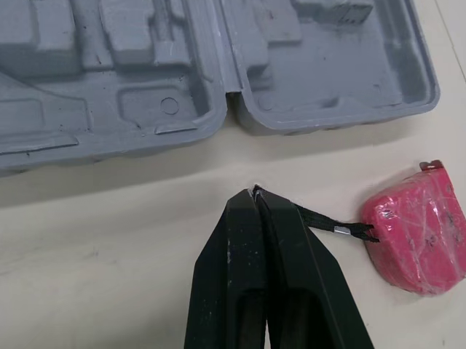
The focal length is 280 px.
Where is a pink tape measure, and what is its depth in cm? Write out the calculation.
Pixel: (416, 235)
Endpoints: (396, 184), (441, 293)
Apparent size = sqrt((441 - 396)**2 + (293 - 184)**2) = 118 px
Physical size ~ 5.9 cm
Distance = focal length * physical size / apparent size = 280 * 5.9 / 118 = 14.0 cm
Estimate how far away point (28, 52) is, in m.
0.102
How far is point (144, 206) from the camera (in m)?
0.115
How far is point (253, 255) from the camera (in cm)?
6.2
